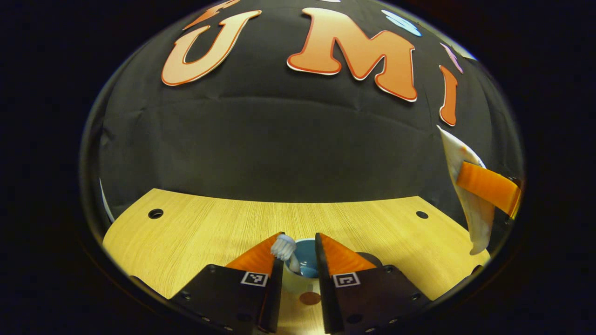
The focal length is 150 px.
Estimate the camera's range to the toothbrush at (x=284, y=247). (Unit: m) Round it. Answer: about 0.10m
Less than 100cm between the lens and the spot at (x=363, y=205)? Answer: yes
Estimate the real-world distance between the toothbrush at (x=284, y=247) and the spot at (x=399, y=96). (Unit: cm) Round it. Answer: about 46cm
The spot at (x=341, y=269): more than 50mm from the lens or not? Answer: yes
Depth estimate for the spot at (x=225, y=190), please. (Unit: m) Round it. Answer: about 0.40m
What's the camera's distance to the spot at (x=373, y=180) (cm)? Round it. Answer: about 44cm
